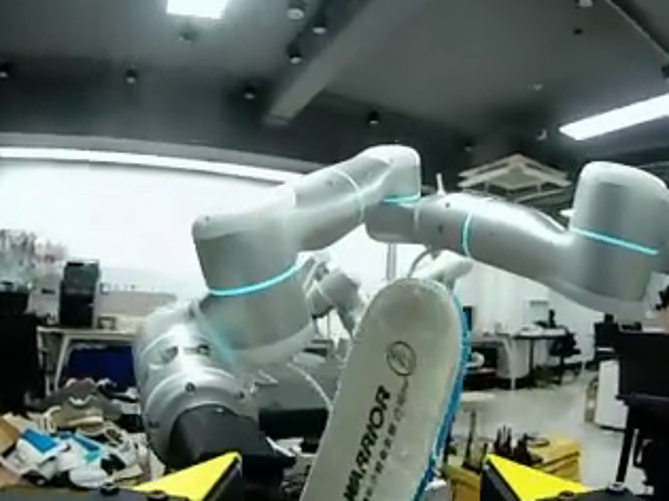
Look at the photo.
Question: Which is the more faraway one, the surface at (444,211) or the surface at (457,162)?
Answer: surface at (457,162)

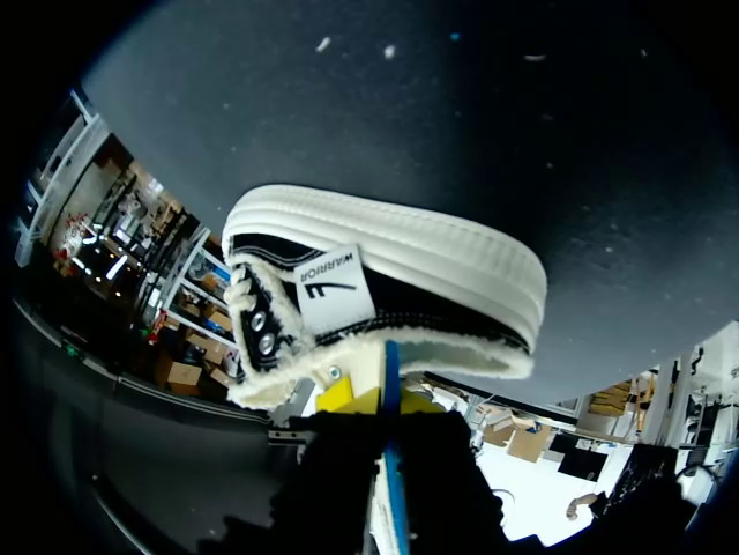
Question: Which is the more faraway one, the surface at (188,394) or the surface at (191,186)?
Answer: surface at (188,394)

